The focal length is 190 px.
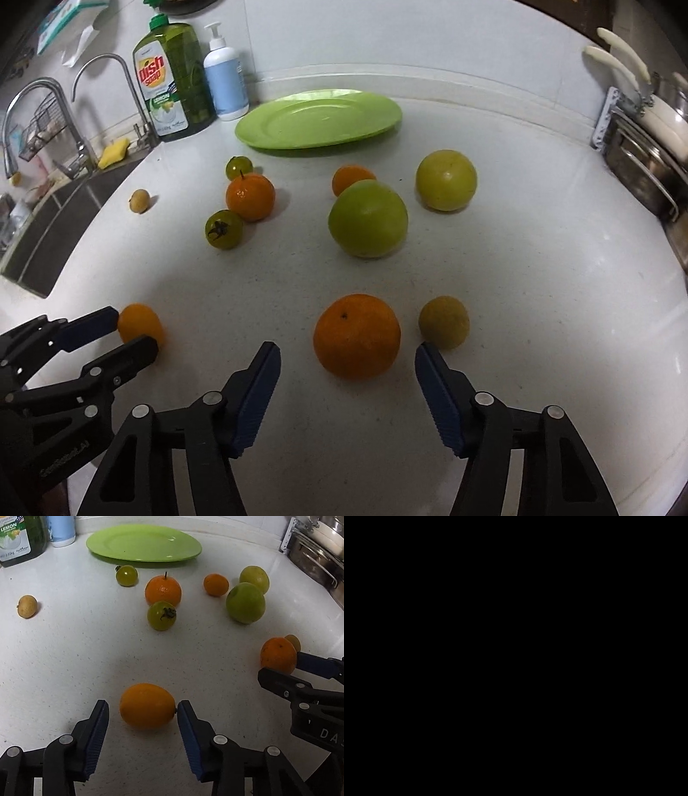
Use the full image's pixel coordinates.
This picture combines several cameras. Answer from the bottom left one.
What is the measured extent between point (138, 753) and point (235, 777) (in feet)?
0.270

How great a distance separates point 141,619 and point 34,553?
29.9 cm

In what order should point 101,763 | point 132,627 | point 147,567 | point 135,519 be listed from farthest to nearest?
point 135,519
point 147,567
point 132,627
point 101,763

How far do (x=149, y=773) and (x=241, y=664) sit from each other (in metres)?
0.134

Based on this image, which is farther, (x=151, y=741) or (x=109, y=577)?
(x=109, y=577)

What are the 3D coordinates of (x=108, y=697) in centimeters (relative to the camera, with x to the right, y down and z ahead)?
(-5.0, 3.3, 13.9)

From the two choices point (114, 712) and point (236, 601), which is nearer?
point (114, 712)

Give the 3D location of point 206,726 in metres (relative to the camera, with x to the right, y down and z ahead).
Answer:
(0.019, 0.036, 0.091)

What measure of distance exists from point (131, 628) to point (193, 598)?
0.099 meters

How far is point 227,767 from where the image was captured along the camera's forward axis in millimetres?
61

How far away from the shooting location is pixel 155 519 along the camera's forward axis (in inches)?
15.29

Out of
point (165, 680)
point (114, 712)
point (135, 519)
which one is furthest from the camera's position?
point (135, 519)

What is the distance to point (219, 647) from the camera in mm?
191

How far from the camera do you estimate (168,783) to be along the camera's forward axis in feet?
0.358

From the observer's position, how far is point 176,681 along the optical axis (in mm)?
159

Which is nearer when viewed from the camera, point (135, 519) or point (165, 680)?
point (165, 680)

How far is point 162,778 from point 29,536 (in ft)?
1.396

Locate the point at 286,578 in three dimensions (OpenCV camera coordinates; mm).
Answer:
(306, -197, 387)

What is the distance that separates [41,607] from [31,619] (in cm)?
2.3

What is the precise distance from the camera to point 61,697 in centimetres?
12.9

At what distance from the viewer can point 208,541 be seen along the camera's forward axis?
413 mm

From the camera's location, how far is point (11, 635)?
15.2cm

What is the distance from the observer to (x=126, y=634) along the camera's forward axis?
17.9 cm
